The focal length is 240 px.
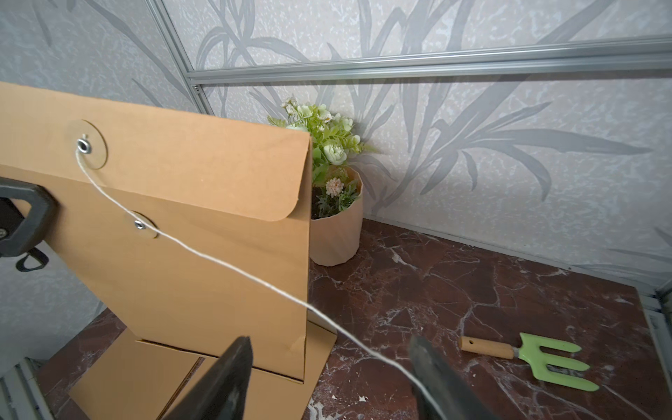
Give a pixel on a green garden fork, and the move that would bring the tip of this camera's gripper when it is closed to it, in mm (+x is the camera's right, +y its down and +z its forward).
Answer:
(527, 358), offset (339, 183, 306)

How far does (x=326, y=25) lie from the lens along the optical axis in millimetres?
489

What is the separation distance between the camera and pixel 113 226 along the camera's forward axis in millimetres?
176

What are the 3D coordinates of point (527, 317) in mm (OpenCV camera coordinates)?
(385, 192, 456)

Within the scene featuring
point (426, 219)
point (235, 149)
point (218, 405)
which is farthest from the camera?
point (426, 219)

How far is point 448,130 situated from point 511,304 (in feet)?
1.163

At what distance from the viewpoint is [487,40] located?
1.266ft

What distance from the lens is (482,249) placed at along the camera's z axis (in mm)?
575

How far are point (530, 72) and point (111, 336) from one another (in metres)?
1.001

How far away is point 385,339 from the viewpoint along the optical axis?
472mm

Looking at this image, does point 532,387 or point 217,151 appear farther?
point 532,387

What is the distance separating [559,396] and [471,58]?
0.520m

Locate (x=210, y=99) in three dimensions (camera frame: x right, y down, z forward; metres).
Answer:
(-0.398, -0.354, 0.800)

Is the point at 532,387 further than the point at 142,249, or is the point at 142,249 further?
the point at 532,387

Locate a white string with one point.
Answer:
[225, 265]

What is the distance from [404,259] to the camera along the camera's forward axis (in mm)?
593

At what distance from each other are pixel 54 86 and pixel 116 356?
594 millimetres

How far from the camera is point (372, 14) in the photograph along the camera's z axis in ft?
1.445

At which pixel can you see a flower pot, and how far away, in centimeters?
(336, 225), 49.9 centimeters

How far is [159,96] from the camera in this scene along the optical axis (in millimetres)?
715
